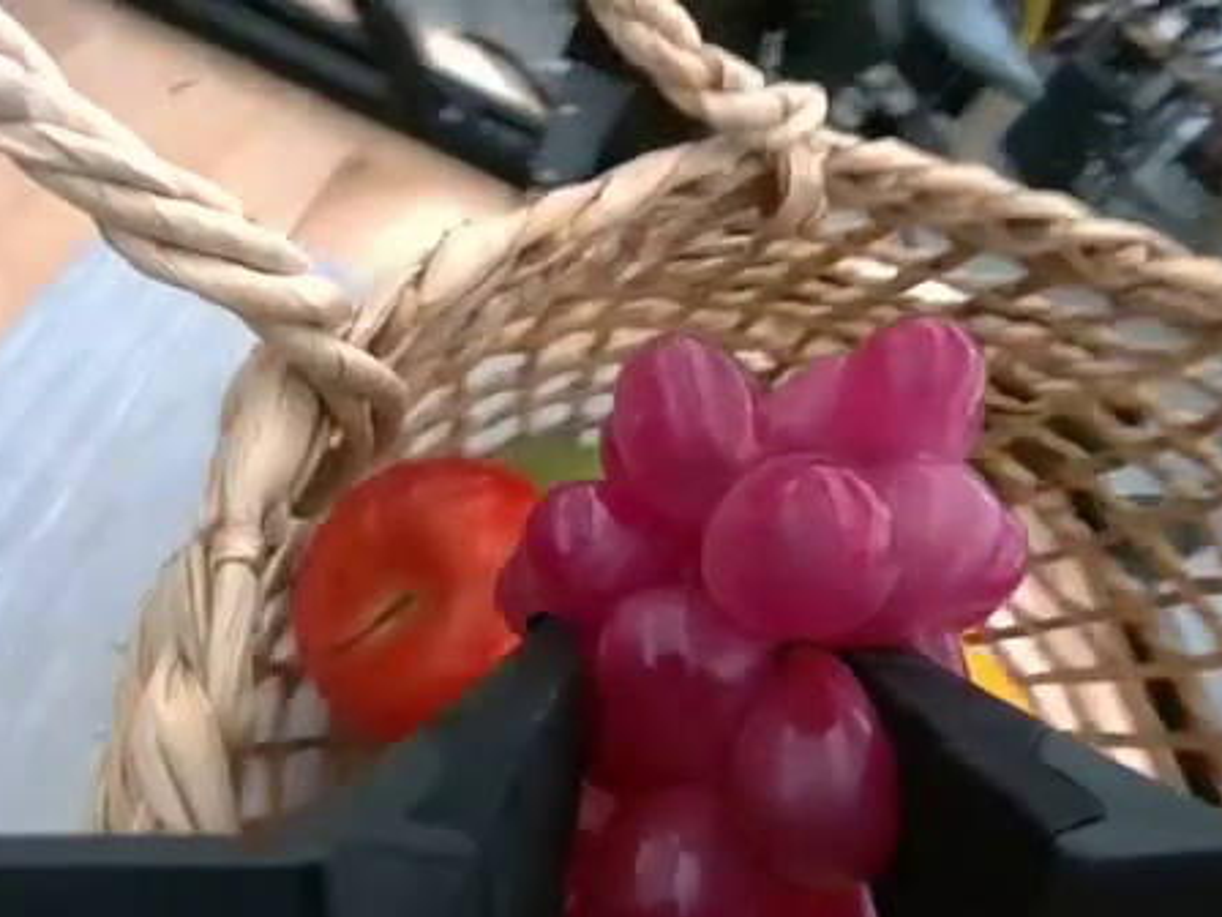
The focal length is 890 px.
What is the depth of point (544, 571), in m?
0.107
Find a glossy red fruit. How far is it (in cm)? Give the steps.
Position in the image: (669, 891)
Edge pixels: (585, 884), (754, 884)
Apparent span = 754 - 585 = 169 px
Physical span ≈ 1.7 cm
Distance = focal length × physical span / apparent span = 890 × 1.7 / 169 = 9.0 cm
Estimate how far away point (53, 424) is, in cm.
30.7
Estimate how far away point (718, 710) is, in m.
0.090
